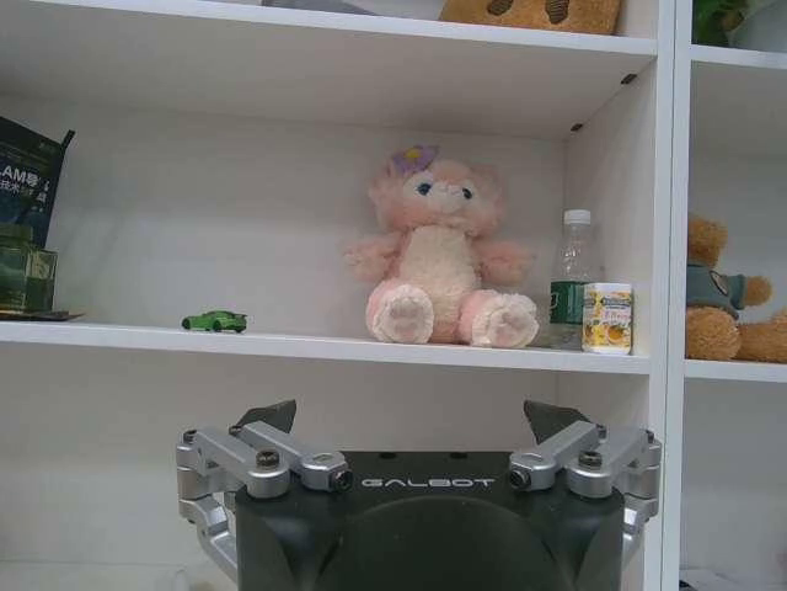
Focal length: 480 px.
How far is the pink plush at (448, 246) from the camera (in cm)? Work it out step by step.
Real size ≈ 21.4 cm
Endpoints: (361, 242), (525, 250)
Size in the image = √((525 − 361)² + (250 − 242)²) = 164 px
Depth = focal length × real size ÷ size in the image = 480 × 21.4 ÷ 164 = 62.6 cm
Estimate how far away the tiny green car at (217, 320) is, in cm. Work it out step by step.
Real size ≈ 7.6 cm
Endpoints: (184, 319), (246, 322)
Size in the image = √((246 − 184)² + (322 − 319)²) = 62 px
Depth = focal length × real size ÷ size in the image = 480 × 7.6 ÷ 62 = 58.8 cm
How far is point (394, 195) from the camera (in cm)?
64.1
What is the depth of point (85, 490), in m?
0.691
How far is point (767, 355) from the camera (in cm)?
57.4
